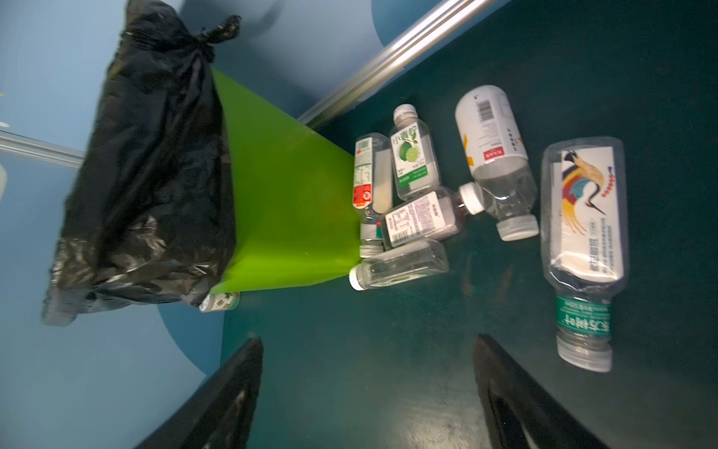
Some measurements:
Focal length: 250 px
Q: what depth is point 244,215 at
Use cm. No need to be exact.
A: 28
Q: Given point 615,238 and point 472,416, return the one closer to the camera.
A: point 615,238
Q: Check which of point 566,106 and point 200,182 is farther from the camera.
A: point 566,106
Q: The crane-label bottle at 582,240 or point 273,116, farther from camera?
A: point 273,116
